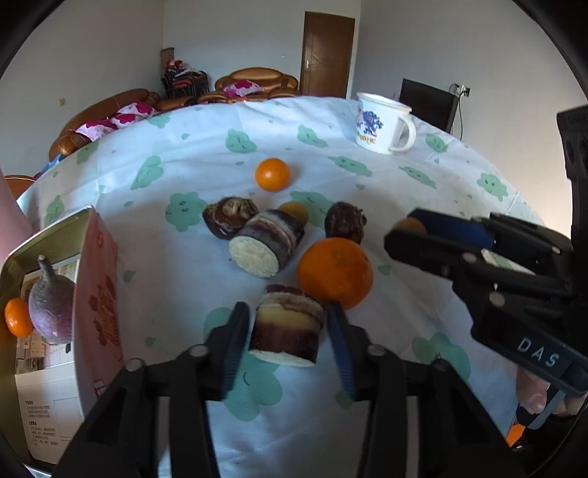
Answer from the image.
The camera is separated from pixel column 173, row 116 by 27.7cm.
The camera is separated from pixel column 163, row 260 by 16.0cm.
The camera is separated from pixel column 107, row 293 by 11.9cm.
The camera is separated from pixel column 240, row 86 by 260.9cm.
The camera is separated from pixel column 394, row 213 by 21.8cm.
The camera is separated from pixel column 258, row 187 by 23.4cm.
